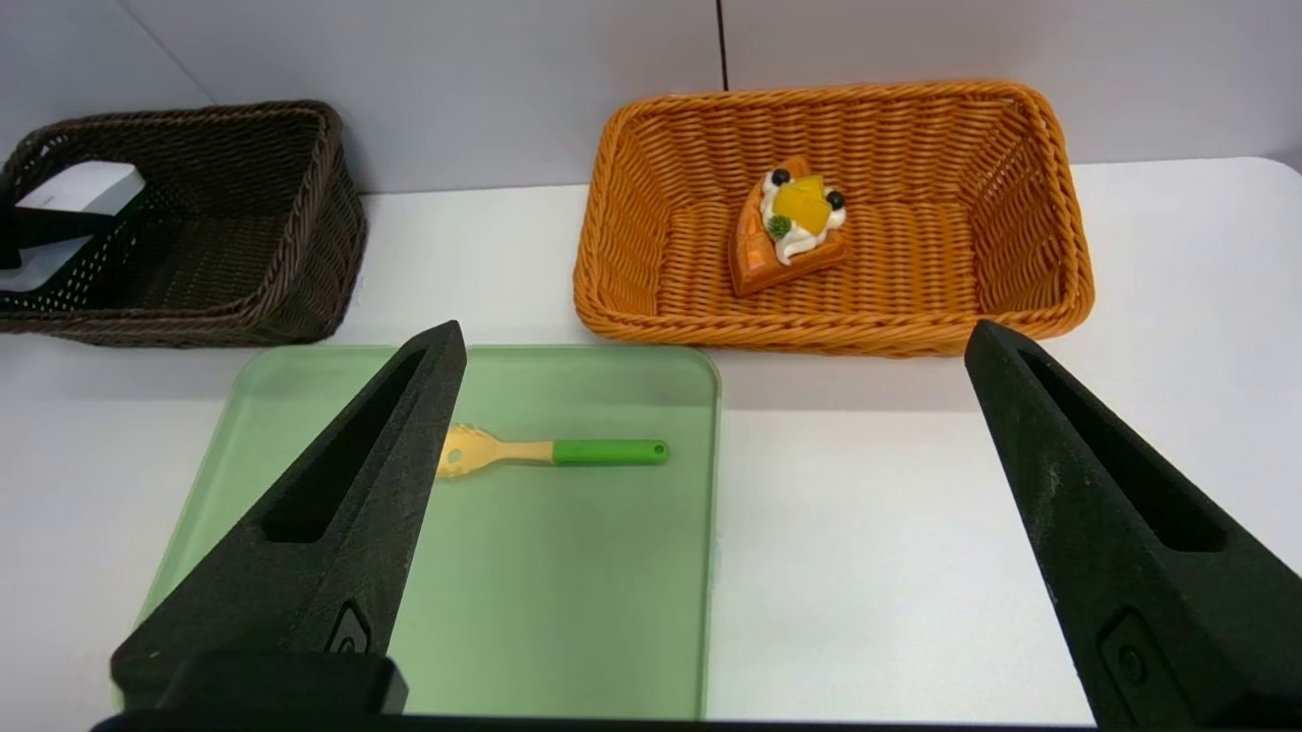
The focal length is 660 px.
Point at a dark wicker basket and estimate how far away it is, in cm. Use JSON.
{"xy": [224, 270], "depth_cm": 57.3}
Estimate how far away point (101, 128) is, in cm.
53.6
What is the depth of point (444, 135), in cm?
53.0
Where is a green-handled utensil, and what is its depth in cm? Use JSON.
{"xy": [472, 448], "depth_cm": 45.3}
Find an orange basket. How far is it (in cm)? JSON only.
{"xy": [942, 154], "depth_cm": 46.5}
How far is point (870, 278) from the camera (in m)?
0.469
